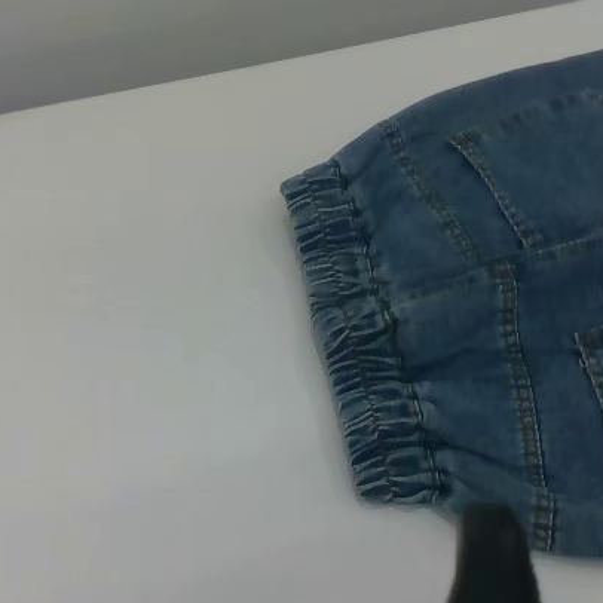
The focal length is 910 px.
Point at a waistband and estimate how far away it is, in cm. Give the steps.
Position in the image: (361, 357)
Edges: (320, 349), (395, 328)
Span in the image = √((395 − 320)² + (349 − 328)²) = 78 px
True span ≈ 4.5 cm
Depth = focal length × true span ÷ span in the image = 910 × 4.5 ÷ 78 = 52.5 cm
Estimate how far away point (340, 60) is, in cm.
72.6
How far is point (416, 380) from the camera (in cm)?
50.8
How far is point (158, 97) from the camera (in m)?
0.712
